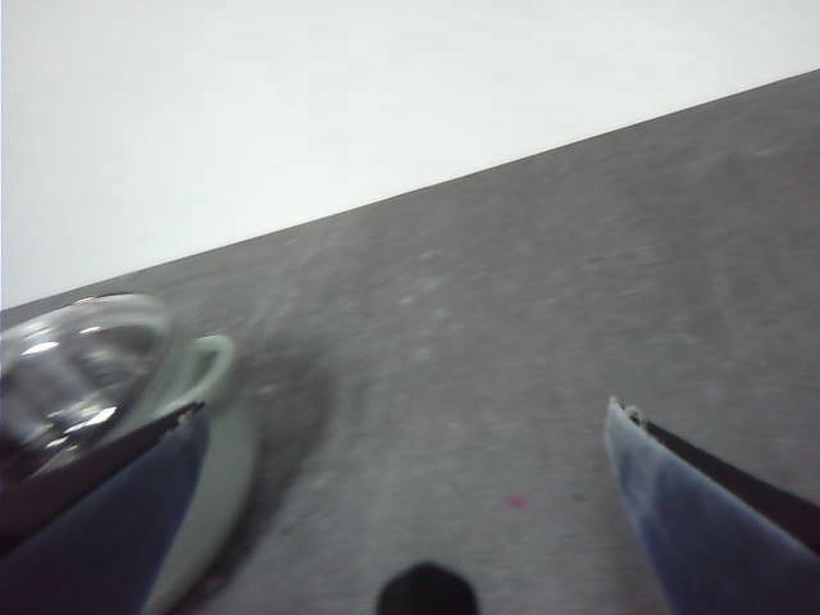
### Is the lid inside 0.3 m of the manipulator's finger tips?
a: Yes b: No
b

